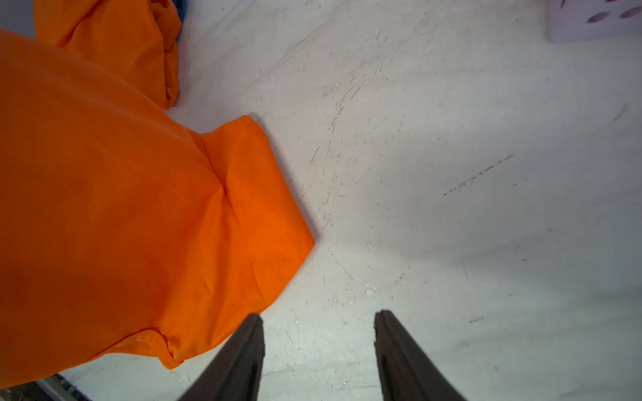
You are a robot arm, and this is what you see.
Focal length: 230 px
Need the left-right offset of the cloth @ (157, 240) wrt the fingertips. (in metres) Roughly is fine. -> To line the gripper up with the cloth @ (157, 240), it needs to move 0.14 m to the left.
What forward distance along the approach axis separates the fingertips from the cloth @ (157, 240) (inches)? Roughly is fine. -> Measured along the approach axis, the fingertips are short of the cloth @ (157, 240) by 4 in.
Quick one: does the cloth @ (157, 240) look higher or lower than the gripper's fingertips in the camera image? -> In the camera image, the cloth @ (157, 240) appears higher than the gripper's fingertips.
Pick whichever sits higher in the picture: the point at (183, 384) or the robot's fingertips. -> The robot's fingertips are higher in the picture.
